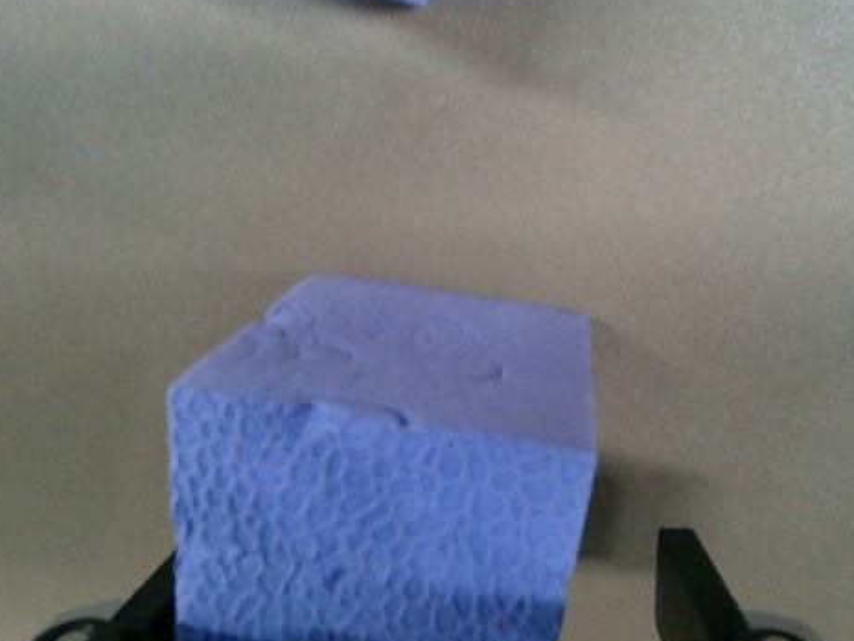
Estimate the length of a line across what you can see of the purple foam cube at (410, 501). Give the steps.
Physical size ≈ 5.6 cm
Edges: (173, 501), (588, 501)
Size in pixels = 588 − 173 = 415 px
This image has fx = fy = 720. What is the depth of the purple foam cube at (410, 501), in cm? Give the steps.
Distance from the camera = focal length × physical size / size in pixels = 720 × 5.6 / 415 = 9.7 cm
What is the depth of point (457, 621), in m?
0.099
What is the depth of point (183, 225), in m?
0.150
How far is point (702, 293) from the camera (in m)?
0.143
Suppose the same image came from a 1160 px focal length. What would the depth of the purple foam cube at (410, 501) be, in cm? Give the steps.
Distance from the camera = focal length × physical size / size in pixels = 1160 × 5.6 / 415 = 15.7 cm
